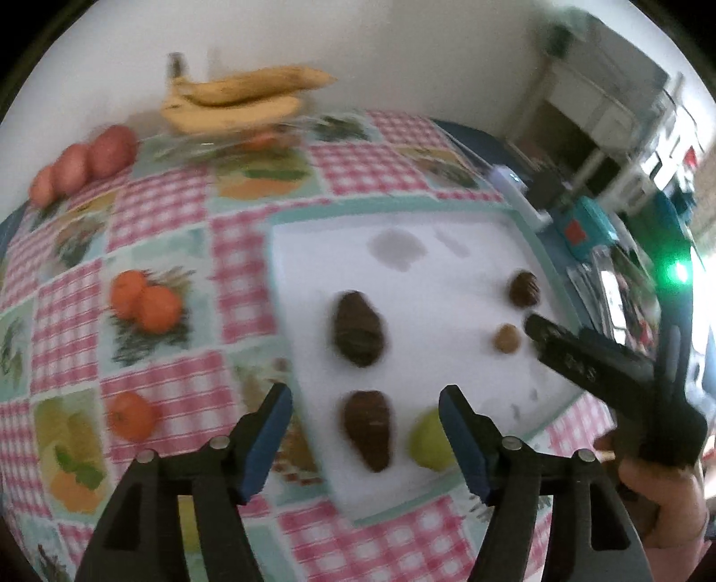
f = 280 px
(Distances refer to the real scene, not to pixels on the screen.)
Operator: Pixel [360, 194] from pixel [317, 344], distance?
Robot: 0.163 m.
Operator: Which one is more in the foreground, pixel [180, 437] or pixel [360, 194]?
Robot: Pixel [180, 437].
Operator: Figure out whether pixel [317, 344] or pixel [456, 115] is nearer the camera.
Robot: Pixel [317, 344].
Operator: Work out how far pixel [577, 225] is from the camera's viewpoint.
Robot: 0.321 m.
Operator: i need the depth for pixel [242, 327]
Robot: 0.189 m.
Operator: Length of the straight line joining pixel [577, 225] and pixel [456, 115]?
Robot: 0.328 m.
